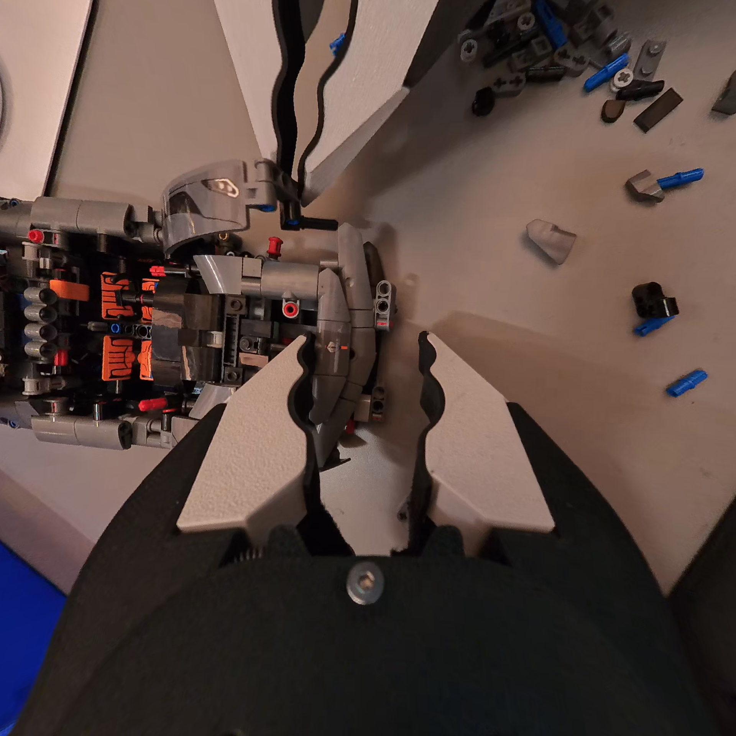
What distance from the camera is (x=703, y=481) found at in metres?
0.145

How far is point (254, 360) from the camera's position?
14.3 centimetres

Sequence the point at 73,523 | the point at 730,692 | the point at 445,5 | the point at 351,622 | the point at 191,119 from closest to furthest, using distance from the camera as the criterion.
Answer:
the point at 351,622 < the point at 445,5 < the point at 730,692 < the point at 191,119 < the point at 73,523

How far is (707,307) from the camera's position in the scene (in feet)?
0.459

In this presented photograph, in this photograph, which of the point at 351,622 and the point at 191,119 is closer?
the point at 351,622

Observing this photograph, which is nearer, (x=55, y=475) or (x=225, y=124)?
(x=225, y=124)

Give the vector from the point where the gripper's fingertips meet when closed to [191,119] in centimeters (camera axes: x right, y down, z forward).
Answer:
(-10.4, -13.1, 3.0)

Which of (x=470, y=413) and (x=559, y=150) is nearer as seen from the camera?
(x=470, y=413)

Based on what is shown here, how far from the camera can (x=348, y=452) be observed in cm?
17.8

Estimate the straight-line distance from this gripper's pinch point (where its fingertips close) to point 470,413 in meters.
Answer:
0.076

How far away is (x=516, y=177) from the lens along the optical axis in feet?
0.496

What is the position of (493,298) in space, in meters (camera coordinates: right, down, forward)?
(0.064, -0.036, 0.158)

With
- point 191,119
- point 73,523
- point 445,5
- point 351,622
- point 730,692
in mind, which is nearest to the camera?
point 351,622

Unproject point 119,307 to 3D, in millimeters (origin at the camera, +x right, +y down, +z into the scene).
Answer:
(-126, -31, 156)

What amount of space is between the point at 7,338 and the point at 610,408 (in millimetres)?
283

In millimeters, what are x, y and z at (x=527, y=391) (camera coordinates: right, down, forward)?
(81, 12, 158)

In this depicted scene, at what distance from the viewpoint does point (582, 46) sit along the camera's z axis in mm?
140

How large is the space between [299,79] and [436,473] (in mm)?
213

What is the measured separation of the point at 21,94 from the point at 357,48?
259mm

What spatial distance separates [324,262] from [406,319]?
54 mm

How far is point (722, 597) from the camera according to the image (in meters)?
0.136

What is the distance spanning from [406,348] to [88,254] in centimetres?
16.9

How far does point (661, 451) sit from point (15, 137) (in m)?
0.420

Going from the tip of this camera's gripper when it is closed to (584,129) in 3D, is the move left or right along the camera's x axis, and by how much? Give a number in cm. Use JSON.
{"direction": "right", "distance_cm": 10.1}

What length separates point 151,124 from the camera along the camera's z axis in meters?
0.187

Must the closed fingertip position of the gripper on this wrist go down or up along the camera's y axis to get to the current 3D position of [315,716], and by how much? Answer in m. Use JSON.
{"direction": "down", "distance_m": 0.058}

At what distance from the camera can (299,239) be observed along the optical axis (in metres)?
0.175
